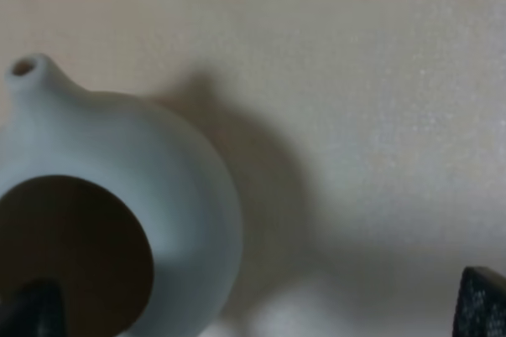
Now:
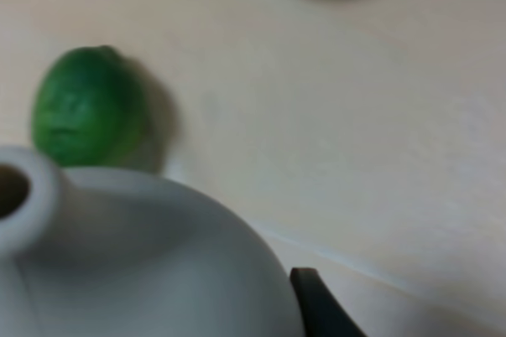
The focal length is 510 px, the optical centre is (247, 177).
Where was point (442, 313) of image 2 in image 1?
out of view
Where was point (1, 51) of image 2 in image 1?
out of view
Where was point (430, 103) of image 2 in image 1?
out of view
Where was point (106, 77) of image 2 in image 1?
out of view
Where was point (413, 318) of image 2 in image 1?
out of view
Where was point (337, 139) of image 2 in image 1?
out of view
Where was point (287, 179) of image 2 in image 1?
out of view
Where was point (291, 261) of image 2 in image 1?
out of view
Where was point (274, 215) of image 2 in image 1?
out of view
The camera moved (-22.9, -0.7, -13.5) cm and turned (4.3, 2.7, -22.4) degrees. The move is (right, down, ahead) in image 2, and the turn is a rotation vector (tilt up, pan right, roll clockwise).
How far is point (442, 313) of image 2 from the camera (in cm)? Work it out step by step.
In image 1: out of view, so can't triangulate
Depth ≈ 33.5 cm
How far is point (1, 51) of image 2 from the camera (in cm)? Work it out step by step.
In image 1: out of view, so can't triangulate
Depth ≈ 34.8 cm
